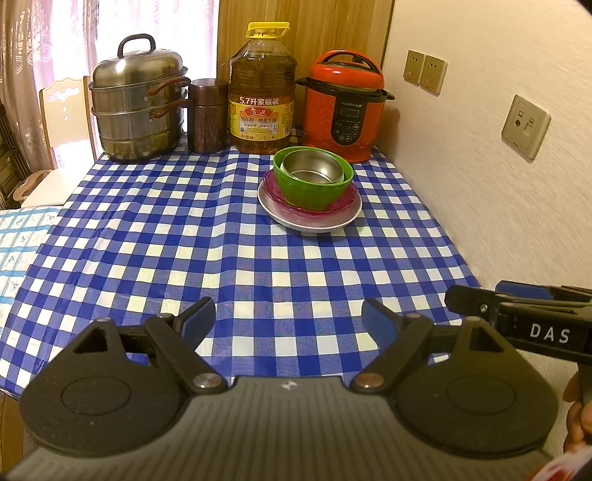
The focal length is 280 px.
1. the depth at the white plate located at (310, 222)?
A) 3.4in
B) 6.0in
C) 18.6in
D) 10.6in
C
2. Need to know the nearer one: the steel bowl located at (312, 170) or the brown canister located at (207, 114).
A) the brown canister
B) the steel bowl
B
3. Is the big oil bottle located at (262, 99) less than 49in away from where the picture was taken?
A) No
B) Yes
B
4. How far does the spot at (525, 209) lie from the point of view of this shot?
A) 21.0in
B) 5.0in
C) 13.0in
D) 8.1in
C
5. What's the distance to the spot at (312, 202) from the camera position?
A) 10.7in
B) 19.0in
C) 6.1in
D) 3.4in
B
6. I want to know how far the steel steamer pot located at (138, 107) is from the camera.
A) 21.6in
B) 46.4in
A
7. Which is the more faraway one, the pink plate located at (338, 205) or the red pressure cooker located at (345, 111)?
A) the pink plate
B) the red pressure cooker
B
